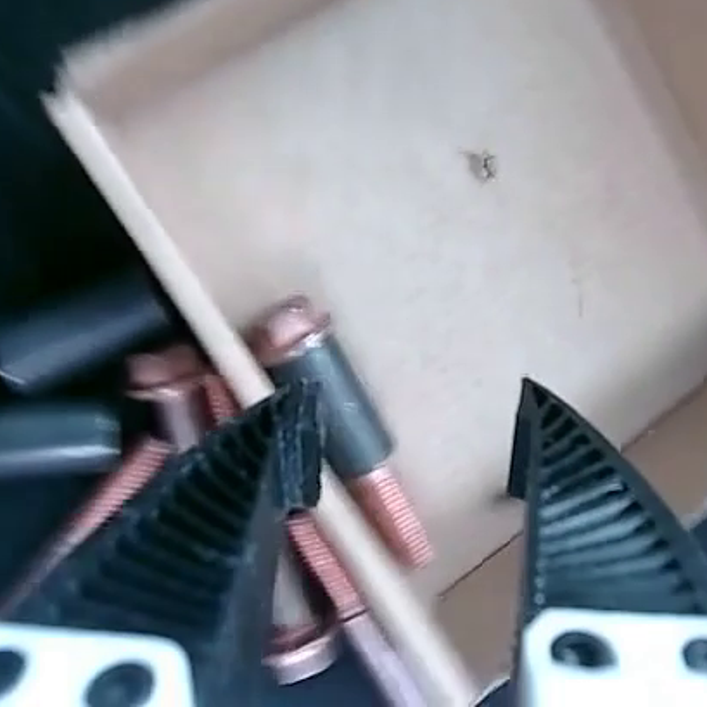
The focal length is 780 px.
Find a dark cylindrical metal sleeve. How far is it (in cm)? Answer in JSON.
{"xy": [23, 439], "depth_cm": 17.9}
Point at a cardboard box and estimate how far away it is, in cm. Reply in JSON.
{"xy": [669, 253], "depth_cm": 24.3}
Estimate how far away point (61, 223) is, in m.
0.19
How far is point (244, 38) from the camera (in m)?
0.20
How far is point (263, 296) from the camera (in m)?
0.20
